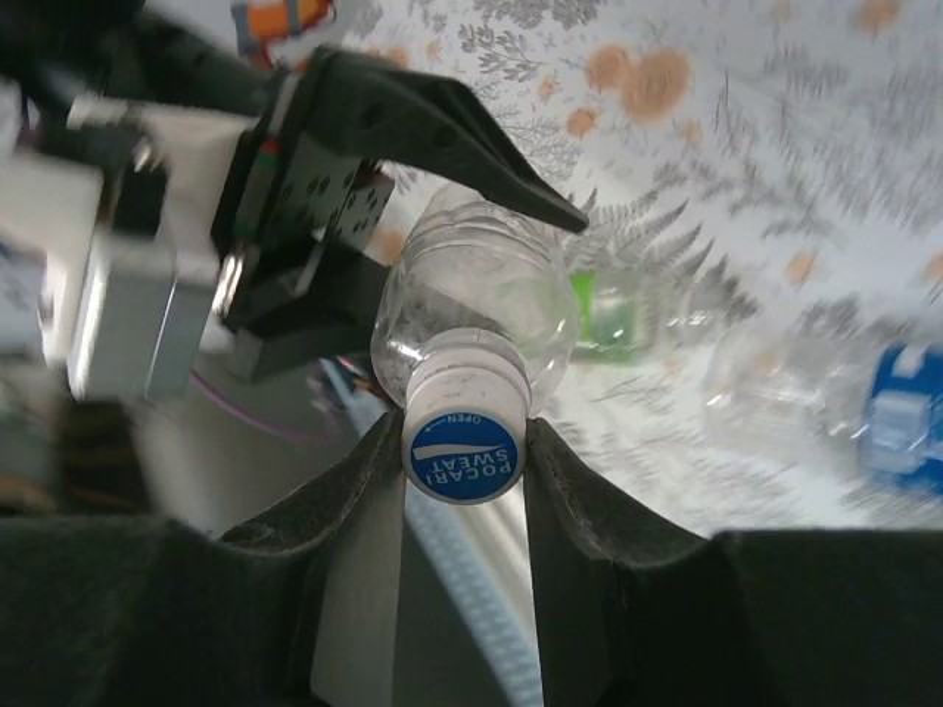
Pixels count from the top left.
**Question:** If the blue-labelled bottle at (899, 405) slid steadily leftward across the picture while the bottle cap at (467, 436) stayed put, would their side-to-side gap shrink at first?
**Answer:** Yes

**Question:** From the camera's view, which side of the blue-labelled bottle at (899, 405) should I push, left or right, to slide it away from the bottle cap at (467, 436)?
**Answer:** Left

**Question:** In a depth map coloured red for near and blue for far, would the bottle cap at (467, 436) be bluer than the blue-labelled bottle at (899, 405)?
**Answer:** No

